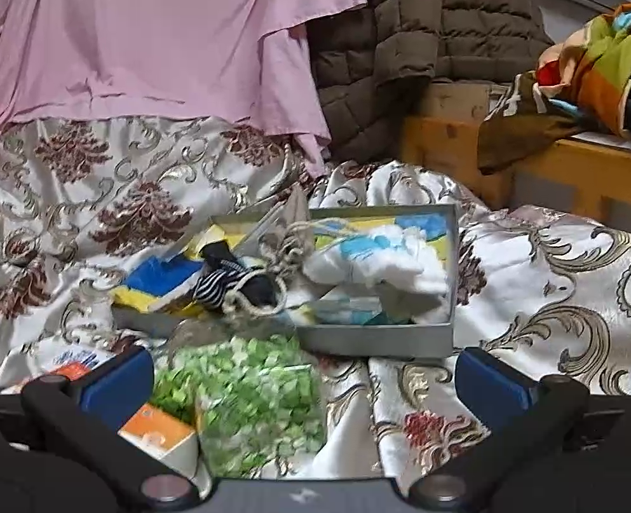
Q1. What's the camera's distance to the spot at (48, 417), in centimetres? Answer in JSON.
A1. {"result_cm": 7.0}

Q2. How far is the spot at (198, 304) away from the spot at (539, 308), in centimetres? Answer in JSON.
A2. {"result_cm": 30.8}

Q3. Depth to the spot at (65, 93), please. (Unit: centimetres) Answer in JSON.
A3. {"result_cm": 101.9}

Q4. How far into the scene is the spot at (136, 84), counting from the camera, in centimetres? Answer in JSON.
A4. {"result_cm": 103.3}

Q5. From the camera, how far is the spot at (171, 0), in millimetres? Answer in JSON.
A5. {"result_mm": 1061}

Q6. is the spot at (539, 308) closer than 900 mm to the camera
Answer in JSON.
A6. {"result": true}

